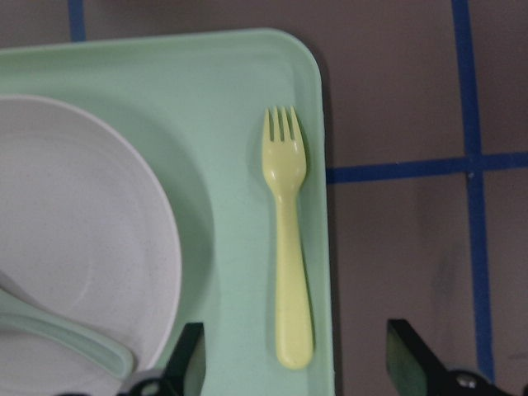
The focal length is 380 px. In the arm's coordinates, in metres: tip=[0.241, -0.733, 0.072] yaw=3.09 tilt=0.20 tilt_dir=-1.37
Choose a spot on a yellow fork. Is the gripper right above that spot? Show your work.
Yellow fork: pixel (283, 148)
Spot straight below the gripper: (292, 306)
Offset right in the picture: about -0.004 m
Offset up in the picture: about 0.094 m
Picture right, in the arm's axes = (cos(yaw), sin(yaw)) = (cos(3.09), sin(3.09)) = (-0.999, 0.052)
Picture up, in the arm's axes = (-sin(yaw), cos(yaw)) = (-0.052, -0.999)
Move = offset right * picture right + offset up * picture up = -0.004 * (-0.999, 0.052) + 0.094 * (-0.052, -0.999) = (-0.001, -0.094) m
Target = tip + move = (0.241, -0.733) + (-0.001, -0.094) = (0.240, -0.827) m
Length of the move = sqrt((-0.001)^2 + (-0.094)^2) = 0.094 m
Lined up (within 0.02 m)? 0.094 >= 0.02, so no
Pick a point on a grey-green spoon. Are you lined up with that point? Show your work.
Grey-green spoon: pixel (19, 315)
Spot straight below the gripper: (292, 306)
Offset right in the picture: about -0.166 m
Offset up in the picture: about -0.004 m
Picture right, in the arm's axes = (cos(yaw), sin(yaw)) = (cos(3.09), sin(3.09)) = (-0.999, 0.052)
Picture up, in the arm's axes = (-sin(yaw), cos(yaw)) = (-0.052, -0.999)
Move = offset right * picture right + offset up * picture up = -0.166 * (-0.999, 0.052) + (-0.004) * (-0.052, -0.999) = (0.166, -0.005) m
Target = tip + move = (0.241, -0.733) + (0.166, -0.005) = (0.407, -0.738) m
Length of the move = sqrt(0.166^2 + (-0.005)^2) = 0.166 m
Lined up (within 0.02 m)? 0.166 >= 0.02, so no
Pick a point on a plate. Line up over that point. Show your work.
Plate: pixel (91, 253)
Spot straight below the gripper: (292, 306)
Offset right in the picture: about -0.123 m
Offset up in the picture: about 0.033 m
Picture right, in the arm's axes = (cos(yaw), sin(yaw)) = (cos(3.09), sin(3.09)) = (-0.999, 0.052)
Picture up, in the arm's axes = (-sin(yaw), cos(yaw)) = (-0.052, -0.999)
Move = offset right * picture right + offset up * picture up = -0.123 * (-0.999, 0.052) + 0.033 * (-0.052, -0.999) = (0.121, -0.039) m
Target = tip + move = (0.241, -0.733) + (0.121, -0.039) = (0.362, -0.772) m
Length of the move = sqrt(0.121^2 + (-0.039)^2) = 0.127 m
Lined up to begin with (within 0.02 m)? 0.127 >= 0.02, so no
